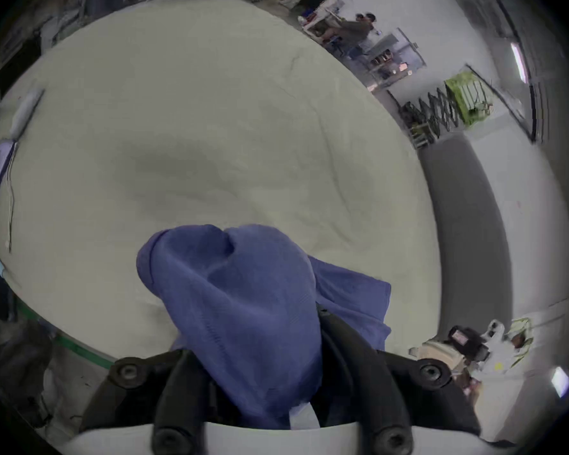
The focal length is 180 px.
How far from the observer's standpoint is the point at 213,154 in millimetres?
243

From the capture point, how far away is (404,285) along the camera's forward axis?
19.87 inches

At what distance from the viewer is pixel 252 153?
28.2 cm

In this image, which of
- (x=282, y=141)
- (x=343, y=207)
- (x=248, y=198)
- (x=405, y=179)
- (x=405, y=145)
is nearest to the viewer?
(x=248, y=198)

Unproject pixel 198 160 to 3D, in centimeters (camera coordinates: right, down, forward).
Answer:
(-12.2, -9.4, 22.8)

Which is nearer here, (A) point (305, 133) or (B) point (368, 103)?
(A) point (305, 133)

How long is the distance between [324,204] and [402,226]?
412 millimetres

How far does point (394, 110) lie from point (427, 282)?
5.85 m

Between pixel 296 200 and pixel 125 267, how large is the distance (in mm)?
275

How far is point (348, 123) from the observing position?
52.7 cm

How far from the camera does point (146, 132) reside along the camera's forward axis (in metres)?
0.19

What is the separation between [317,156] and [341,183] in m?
0.09

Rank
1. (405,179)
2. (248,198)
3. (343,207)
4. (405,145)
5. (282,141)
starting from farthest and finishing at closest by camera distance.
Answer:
(405,145) > (405,179) > (343,207) > (282,141) > (248,198)

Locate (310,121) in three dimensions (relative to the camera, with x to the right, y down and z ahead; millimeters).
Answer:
(67, -263, 400)

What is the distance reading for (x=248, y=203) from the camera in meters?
0.26

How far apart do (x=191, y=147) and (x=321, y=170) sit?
0.26 metres

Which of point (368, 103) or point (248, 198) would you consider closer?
point (248, 198)

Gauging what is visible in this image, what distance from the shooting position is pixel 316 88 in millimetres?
475

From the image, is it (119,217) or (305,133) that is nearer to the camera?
(119,217)

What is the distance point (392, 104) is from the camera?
447.1cm

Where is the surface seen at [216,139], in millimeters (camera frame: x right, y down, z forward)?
(-105, -137, 250)

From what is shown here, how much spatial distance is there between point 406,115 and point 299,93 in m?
6.60

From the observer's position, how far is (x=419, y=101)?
163.26 inches
